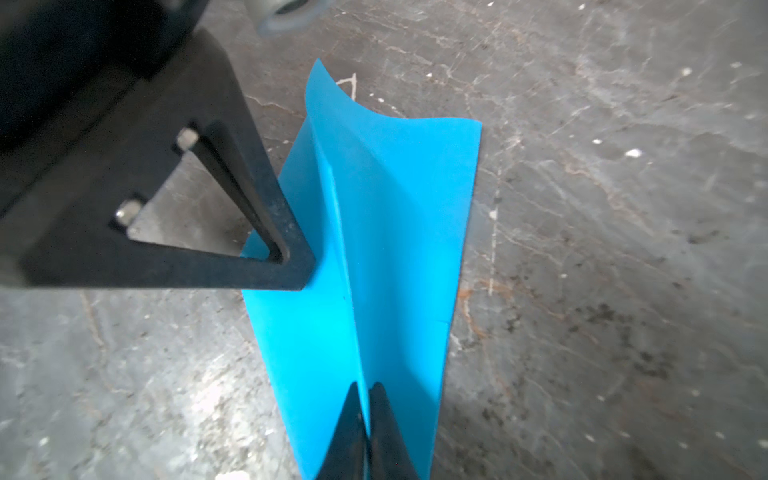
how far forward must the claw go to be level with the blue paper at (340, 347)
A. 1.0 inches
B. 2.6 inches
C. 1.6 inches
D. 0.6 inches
D
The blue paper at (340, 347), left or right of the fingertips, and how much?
Left: 0.4 inches.
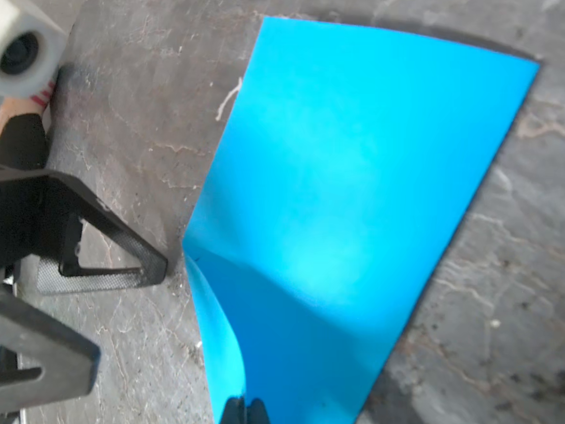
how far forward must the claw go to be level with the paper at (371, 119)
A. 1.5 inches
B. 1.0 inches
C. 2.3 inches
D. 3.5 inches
C
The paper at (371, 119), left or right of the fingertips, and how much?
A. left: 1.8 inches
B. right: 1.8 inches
B
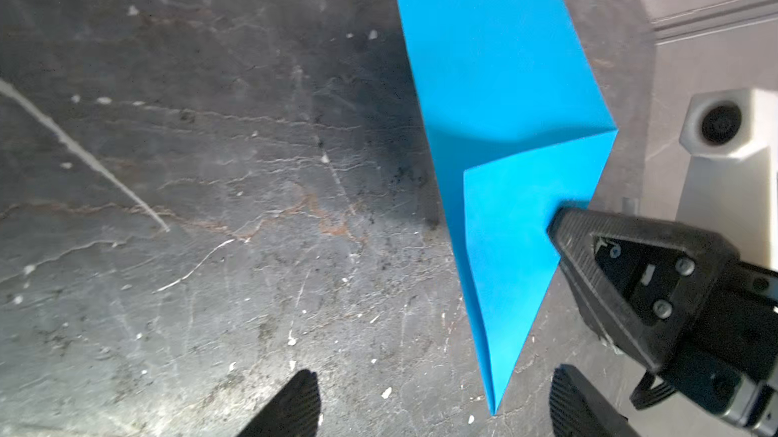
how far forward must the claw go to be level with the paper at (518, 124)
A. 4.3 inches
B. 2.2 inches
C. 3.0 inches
C
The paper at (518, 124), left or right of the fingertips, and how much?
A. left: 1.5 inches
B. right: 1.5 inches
B
